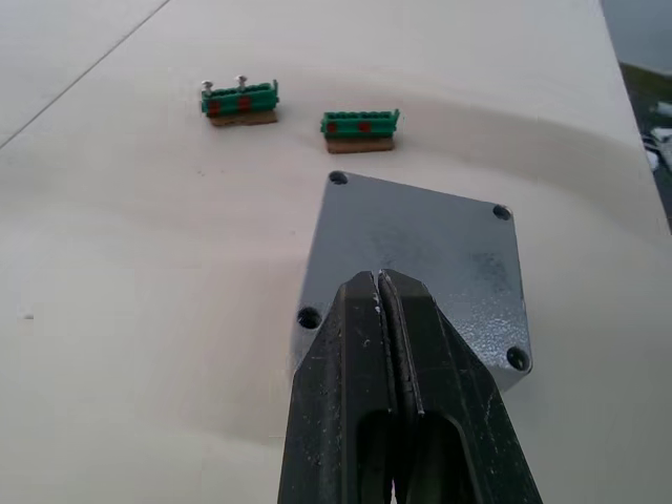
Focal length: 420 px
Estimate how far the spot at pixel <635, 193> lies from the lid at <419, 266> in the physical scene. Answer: 19.8 cm
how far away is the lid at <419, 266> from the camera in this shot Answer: 13.5 cm
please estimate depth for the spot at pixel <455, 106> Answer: 27.9 cm
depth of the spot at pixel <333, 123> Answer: 23.2 cm
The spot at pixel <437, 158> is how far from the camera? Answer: 24.8 cm
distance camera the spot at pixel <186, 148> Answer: 22.7 cm
